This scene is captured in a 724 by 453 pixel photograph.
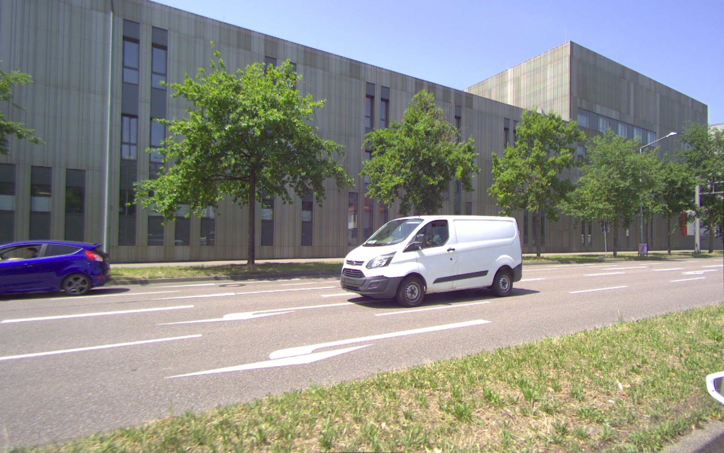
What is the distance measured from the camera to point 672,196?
118 ft

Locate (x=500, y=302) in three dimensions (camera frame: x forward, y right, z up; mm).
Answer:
(8024, 2935, -1524)

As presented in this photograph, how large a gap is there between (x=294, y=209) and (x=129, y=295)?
1539 centimetres

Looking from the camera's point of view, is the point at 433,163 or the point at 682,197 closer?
the point at 433,163

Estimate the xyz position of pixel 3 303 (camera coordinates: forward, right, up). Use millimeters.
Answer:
(8023, -7804, -1548)

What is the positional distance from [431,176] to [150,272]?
12829 millimetres

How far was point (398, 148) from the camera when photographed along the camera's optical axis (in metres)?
20.0

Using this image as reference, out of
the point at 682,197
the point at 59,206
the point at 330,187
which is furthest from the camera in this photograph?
the point at 682,197

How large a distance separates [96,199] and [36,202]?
2.40m

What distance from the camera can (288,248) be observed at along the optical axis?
78.8 feet

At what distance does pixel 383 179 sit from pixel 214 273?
29.4 ft

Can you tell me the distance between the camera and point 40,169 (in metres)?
17.8

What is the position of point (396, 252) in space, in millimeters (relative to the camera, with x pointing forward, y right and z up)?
(7988, 683, -473)

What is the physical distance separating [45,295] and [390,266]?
8.77 m

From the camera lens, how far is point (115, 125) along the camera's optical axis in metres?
19.3

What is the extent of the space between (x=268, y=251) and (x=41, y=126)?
1253 centimetres

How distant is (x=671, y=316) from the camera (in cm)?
555

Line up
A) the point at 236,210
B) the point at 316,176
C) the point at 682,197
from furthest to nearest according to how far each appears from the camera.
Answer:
the point at 682,197
the point at 236,210
the point at 316,176

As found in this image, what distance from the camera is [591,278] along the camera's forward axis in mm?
12751

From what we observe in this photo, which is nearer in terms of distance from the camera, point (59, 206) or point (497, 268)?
point (497, 268)

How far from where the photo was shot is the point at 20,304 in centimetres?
796

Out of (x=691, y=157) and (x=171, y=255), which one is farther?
(x=691, y=157)

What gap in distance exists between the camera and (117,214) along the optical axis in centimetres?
1929
